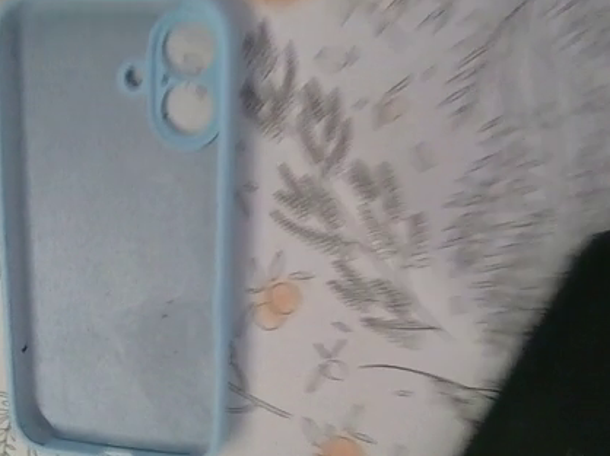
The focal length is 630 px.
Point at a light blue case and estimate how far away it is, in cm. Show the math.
Position in the image: (117, 184)
Edge pixels: (0, 223), (229, 223)
Apparent span = 229 - 0 = 229 px
True span ≈ 7.9 cm
Depth = focal length · true span / apparent span = 630 · 7.9 / 229 = 21.7 cm
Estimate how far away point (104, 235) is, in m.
0.209
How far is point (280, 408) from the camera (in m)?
0.213
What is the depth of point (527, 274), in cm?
18.9
